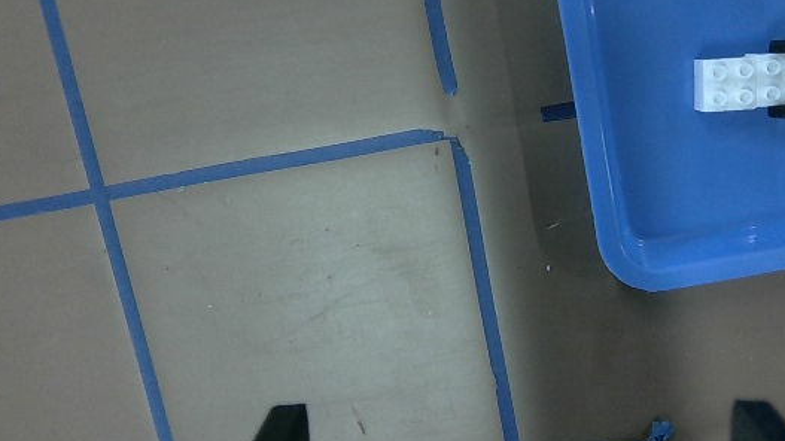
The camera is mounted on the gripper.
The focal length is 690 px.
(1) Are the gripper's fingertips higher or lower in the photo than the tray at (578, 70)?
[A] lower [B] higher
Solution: [A] lower
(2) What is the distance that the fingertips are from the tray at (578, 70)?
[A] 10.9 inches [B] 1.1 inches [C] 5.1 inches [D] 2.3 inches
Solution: [A] 10.9 inches
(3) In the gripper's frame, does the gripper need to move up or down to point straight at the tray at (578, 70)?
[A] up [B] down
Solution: [A] up
